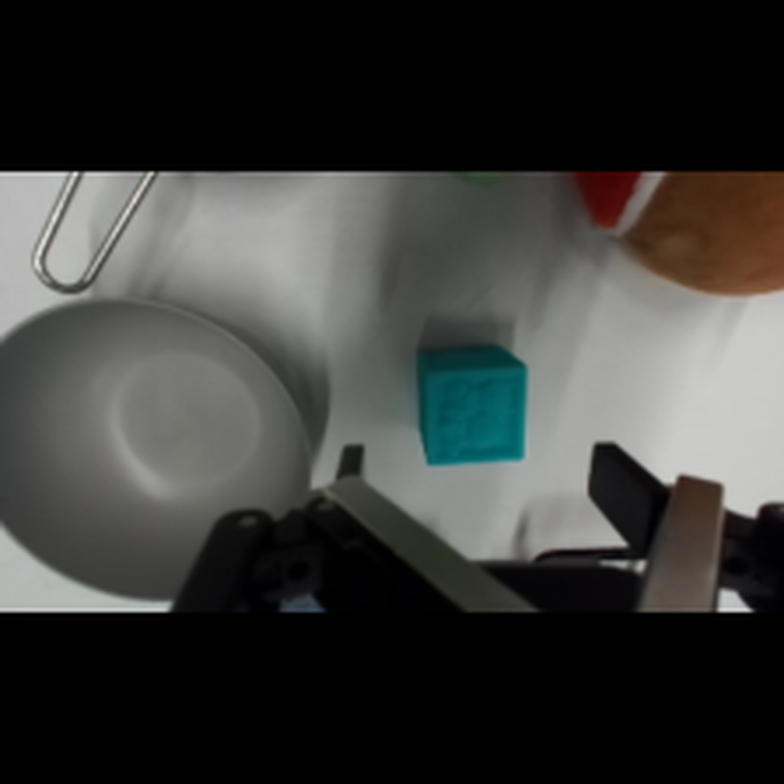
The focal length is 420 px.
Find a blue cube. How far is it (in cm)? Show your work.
Location: (470, 400)
Edges: (420, 409), (525, 402)
Apparent size = √((525 − 420)² + (409 − 402)²) = 105 px
Actual size ≈ 5.8 cm
Distance = focal length × actual size / apparent size = 420 × 5.8 / 105 = 23.2 cm
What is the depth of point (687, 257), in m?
0.211
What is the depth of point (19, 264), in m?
0.243
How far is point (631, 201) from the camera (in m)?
0.188
